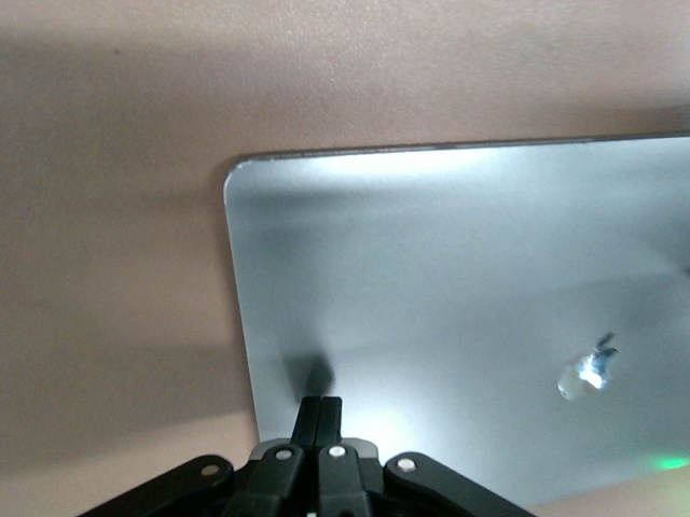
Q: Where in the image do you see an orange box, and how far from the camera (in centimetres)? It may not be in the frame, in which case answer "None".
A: None
Q: Which of point (464,234) or point (167,69) is the shorter distance from the camera?
A: point (167,69)
Q: Where in the image do you see the lid, and how far from the camera (in centimetres)? It may not be in the frame, in which case answer "None".
A: (453,269), 15.7 cm
